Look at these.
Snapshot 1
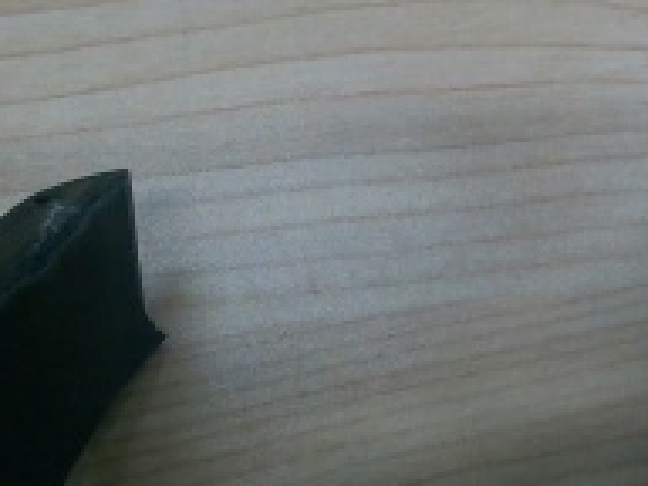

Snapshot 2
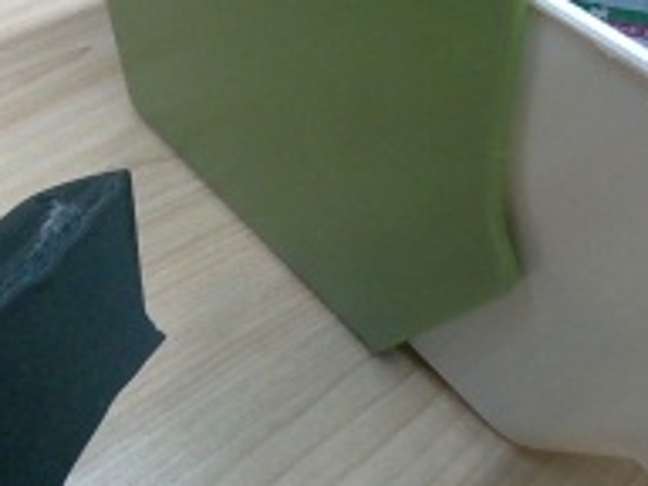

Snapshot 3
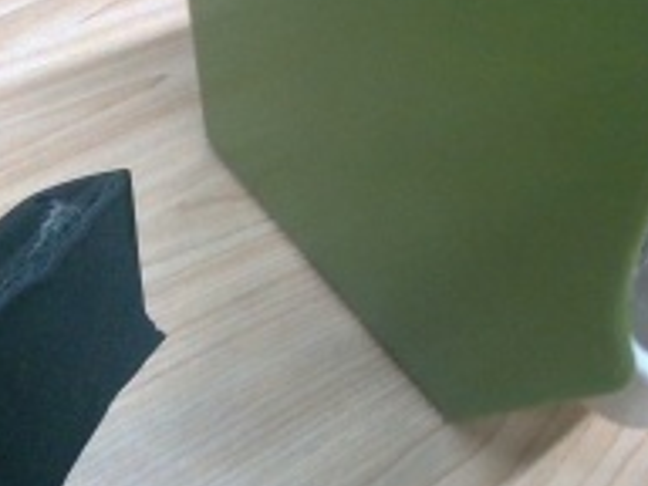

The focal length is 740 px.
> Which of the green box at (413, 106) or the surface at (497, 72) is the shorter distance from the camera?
surface at (497, 72)
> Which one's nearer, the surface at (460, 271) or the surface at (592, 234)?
surface at (592, 234)
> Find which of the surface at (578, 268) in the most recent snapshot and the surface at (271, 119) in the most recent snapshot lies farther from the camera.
surface at (271, 119) in the most recent snapshot
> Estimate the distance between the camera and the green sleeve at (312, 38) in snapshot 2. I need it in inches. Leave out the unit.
5.2
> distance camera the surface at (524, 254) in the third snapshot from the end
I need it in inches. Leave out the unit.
4.1
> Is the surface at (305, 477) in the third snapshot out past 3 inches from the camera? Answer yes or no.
Yes.
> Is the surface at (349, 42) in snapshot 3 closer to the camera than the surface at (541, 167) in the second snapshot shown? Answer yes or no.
No.
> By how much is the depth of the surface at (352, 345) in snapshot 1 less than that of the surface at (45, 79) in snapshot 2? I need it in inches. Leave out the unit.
6.0
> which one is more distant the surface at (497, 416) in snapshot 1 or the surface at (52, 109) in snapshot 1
surface at (52, 109) in snapshot 1
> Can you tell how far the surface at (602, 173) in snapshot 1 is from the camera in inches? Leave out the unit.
4.2
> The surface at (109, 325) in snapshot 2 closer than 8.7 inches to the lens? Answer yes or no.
Yes.
